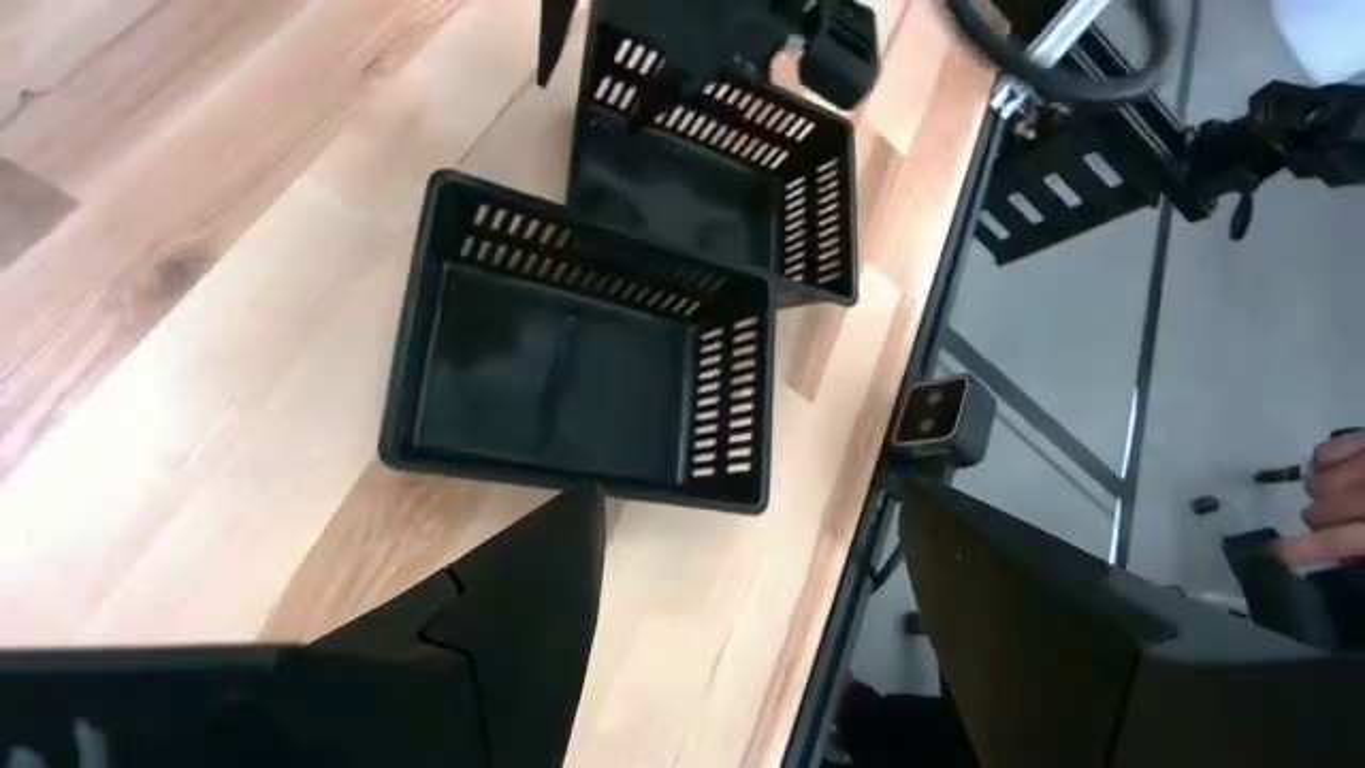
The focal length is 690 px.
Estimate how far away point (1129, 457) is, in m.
2.355
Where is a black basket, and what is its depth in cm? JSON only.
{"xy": [728, 180], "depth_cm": 40.5}
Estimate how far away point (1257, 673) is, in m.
0.047
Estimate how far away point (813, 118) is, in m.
0.378
